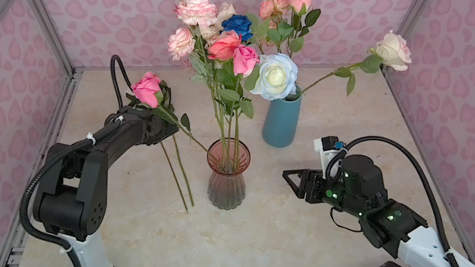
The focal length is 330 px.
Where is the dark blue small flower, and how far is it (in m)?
(240, 24), 0.687 m
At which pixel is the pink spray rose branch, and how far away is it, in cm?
(287, 27), 78.7 cm
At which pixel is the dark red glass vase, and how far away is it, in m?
(228, 158), 0.798 m
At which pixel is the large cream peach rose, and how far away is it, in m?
(227, 10), 0.748 m
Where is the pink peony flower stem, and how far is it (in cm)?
(194, 14), 60.6 cm
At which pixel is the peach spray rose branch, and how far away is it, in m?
(211, 31), 0.715 m
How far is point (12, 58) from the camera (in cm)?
94.3
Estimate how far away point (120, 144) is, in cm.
60.8
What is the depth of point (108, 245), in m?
0.84
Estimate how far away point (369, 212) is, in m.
0.61
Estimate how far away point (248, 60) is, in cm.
58.9
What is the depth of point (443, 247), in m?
0.52
